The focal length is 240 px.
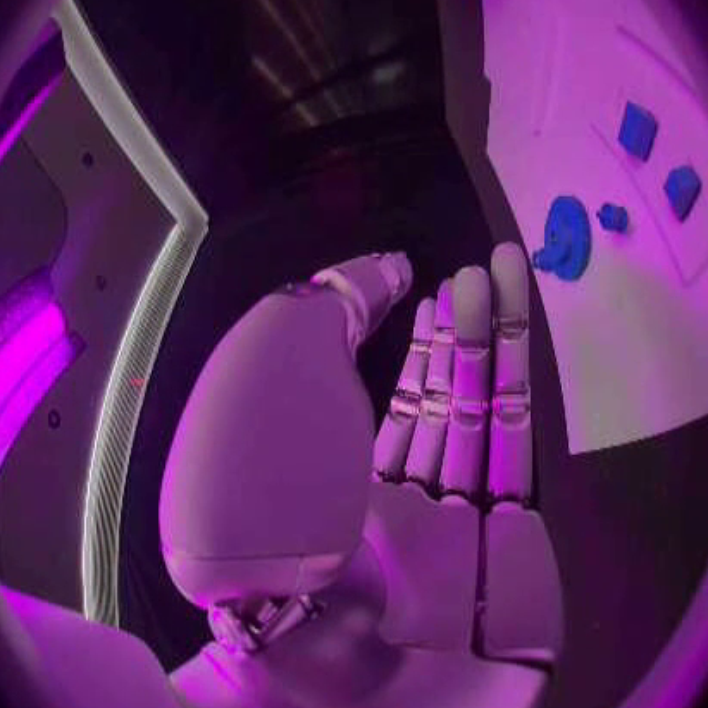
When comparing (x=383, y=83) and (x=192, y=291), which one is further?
(x=192, y=291)

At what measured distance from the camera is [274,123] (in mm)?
1038

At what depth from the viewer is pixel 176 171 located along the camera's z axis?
125.2 cm

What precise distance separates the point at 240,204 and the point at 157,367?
1059 mm

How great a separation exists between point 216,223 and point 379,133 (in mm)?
1241

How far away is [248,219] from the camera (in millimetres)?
1283

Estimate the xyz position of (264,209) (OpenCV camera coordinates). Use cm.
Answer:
(-54.7, -70.3, 125.8)

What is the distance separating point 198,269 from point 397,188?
4.312 ft

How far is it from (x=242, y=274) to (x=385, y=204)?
2.589 ft

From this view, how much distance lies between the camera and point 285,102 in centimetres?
94.8

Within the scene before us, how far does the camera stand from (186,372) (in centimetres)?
109.5

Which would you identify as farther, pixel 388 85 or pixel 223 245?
pixel 223 245

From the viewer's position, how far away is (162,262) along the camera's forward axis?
4.109ft

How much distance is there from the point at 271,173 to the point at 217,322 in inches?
33.16

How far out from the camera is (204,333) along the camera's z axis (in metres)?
1.127

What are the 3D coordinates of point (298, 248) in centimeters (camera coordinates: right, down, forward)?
(-26.2, -39.8, 104.7)

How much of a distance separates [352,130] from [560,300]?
129.6 centimetres

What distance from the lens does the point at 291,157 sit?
3.922 ft

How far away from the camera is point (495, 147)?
0.857ft

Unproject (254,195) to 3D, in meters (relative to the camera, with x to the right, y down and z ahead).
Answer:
(-0.678, -0.855, 1.358)

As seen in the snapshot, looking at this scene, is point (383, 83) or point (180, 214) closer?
point (383, 83)
